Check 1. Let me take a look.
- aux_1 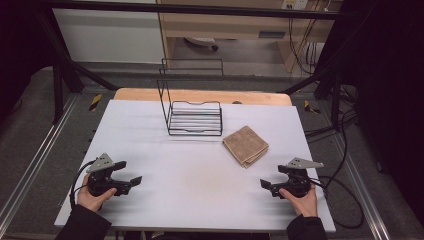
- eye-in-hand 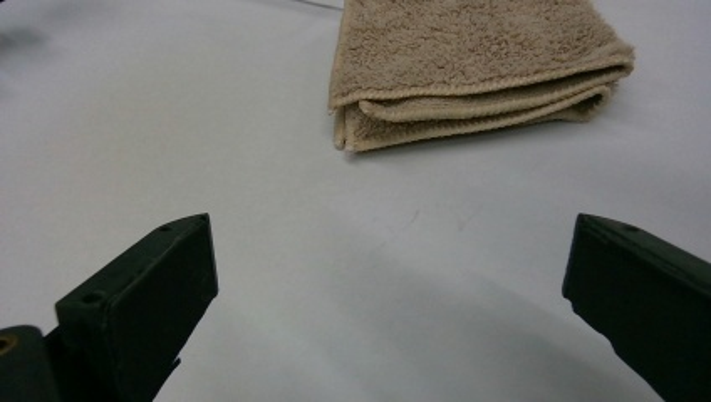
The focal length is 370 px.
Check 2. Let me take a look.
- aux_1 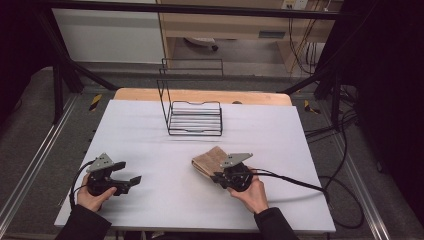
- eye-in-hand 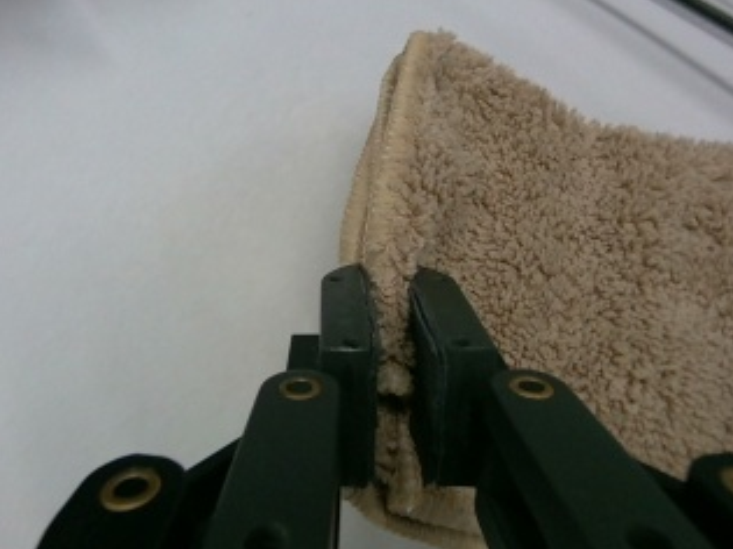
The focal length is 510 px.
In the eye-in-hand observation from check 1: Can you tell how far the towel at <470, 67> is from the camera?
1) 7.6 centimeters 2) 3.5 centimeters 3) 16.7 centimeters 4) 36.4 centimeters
3)

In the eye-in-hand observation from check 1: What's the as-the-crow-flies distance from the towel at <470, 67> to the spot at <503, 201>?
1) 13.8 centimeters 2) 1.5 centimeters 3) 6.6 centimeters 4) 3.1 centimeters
3)

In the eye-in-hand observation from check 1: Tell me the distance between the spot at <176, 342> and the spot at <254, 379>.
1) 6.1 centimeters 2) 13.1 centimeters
1)

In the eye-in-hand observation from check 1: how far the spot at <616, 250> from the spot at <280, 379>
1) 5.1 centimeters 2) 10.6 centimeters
2)

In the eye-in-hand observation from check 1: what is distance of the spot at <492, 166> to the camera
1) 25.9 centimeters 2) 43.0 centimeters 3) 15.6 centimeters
3)

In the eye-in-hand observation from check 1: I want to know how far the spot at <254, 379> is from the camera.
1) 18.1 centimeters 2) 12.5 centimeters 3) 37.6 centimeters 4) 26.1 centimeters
2)

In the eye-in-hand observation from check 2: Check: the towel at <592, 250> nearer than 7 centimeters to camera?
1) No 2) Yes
1)

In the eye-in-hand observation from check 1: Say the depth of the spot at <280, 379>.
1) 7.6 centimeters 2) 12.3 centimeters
2)

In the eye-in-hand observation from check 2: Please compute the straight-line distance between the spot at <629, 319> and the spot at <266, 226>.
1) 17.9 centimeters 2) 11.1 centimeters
2)

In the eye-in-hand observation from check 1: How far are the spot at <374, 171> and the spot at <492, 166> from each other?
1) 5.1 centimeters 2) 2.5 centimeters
1)

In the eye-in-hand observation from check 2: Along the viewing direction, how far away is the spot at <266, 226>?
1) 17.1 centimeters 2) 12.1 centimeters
1)

